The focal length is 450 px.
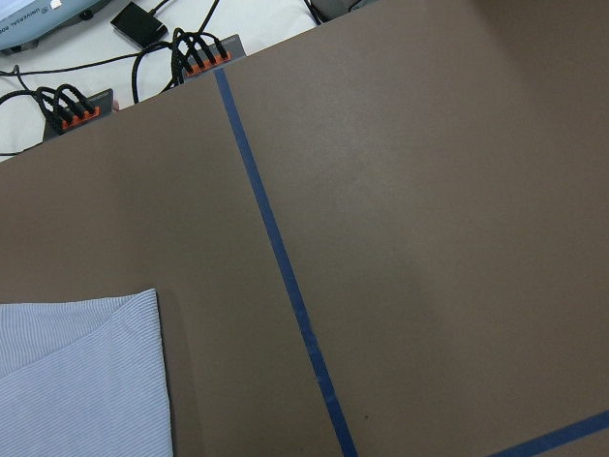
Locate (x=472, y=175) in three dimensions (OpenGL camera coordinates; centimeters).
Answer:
(14.1, 4.4, -37.4)

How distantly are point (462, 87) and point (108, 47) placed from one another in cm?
47.1

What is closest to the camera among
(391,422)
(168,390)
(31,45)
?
(391,422)

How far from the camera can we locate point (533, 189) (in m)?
0.362

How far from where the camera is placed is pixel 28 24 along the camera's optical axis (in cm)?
60.2

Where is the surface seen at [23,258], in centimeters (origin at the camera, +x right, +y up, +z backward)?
(-26.4, -2.8, -42.1)

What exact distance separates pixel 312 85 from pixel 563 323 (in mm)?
292

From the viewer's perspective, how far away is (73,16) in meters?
0.607

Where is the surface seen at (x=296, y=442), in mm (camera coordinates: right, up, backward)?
(-6, -162, -338)

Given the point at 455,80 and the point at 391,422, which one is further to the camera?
the point at 455,80

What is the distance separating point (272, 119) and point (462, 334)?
0.249 m

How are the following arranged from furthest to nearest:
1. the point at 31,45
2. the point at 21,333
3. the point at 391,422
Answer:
the point at 31,45, the point at 21,333, the point at 391,422

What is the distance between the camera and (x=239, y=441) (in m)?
0.344

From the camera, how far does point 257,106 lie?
1.397 ft

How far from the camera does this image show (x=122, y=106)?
0.574m

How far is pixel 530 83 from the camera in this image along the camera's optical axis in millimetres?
388

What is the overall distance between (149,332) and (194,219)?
104 mm

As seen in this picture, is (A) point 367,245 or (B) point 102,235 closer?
(A) point 367,245

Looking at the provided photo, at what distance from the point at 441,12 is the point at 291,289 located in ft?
0.973

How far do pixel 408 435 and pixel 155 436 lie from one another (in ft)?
0.622

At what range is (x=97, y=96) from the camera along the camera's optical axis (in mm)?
560

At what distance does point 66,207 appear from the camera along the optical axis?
42.9 centimetres

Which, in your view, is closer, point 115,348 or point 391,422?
point 391,422
